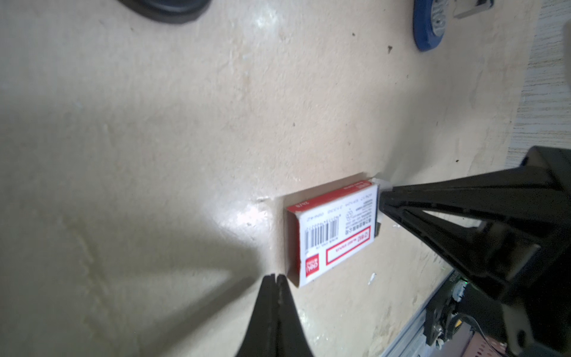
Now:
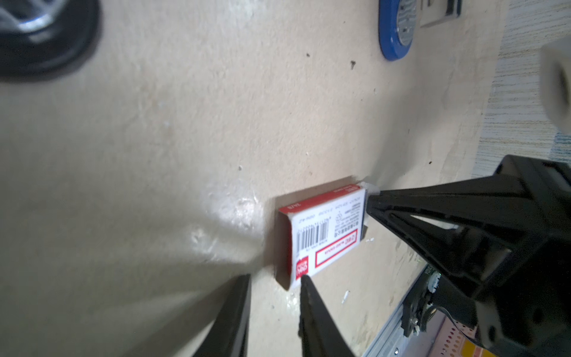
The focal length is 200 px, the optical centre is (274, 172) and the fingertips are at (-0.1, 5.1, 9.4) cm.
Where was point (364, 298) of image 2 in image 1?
[388, 289]
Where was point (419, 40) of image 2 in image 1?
[450, 35]
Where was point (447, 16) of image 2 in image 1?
[479, 6]
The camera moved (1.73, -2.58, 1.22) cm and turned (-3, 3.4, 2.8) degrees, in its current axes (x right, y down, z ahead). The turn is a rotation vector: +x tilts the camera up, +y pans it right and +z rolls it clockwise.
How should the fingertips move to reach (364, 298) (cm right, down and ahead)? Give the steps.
Match in image 1: (388, 289)
Lens distortion: small
Corrected for the turn = (388, 289) rotated by (3, -3.4, -2.8) degrees = (375, 267)
Shift in y = 267 − 298 = -31 px
Pixels from centre = 267 − 172 = 95 px
Depth = (focal length × move down − pixels from centre × move ahead) ÷ shift = (200 × (-2.58) − 95 × 1.22) ÷ (-31) = (-516 − 115.9) ÷ (-31) = -631.9 ÷ (-31) = 20.4 cm
Right of the camera ≈ 9.3 cm
Down from the camera ≈ 12.1 cm
From the fingertips = (right, down, depth) − fingertips = (9.3, 12.1, 20.4) − (-0.1, 5.1, 9.4) = (9.4, 7.0, 11.0) cm
Is that point where the fingertips would close? no
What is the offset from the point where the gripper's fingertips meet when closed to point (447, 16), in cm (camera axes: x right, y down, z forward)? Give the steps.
Match in image 1: (479, 6)
Lens distortion: small, but non-square pixels can throw off triangulation
Depth ≈ 11.1 cm
Right of the camera ≈ 9.7 cm
Down from the camera ≈ -8.1 cm
From the fingertips = (right, down, depth) − fingertips = (9.7, -8.1, 11.1) − (-0.1, 5.1, 9.4) = (9.8, -13.2, 1.7) cm
Is that point where the fingertips would close? no
